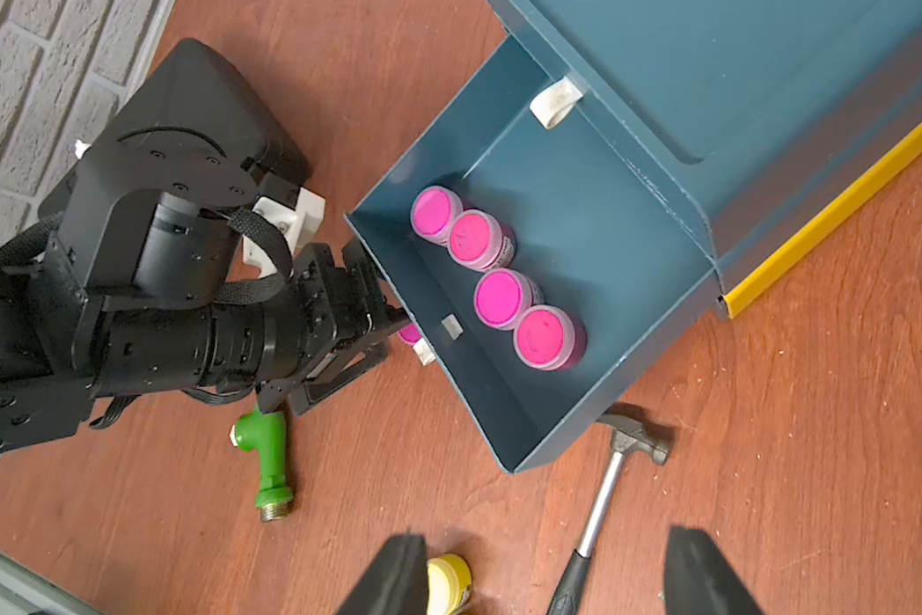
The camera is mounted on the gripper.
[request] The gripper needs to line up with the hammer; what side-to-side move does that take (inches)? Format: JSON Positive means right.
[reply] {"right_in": 2.1}
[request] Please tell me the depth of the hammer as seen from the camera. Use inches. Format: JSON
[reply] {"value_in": 15.1}
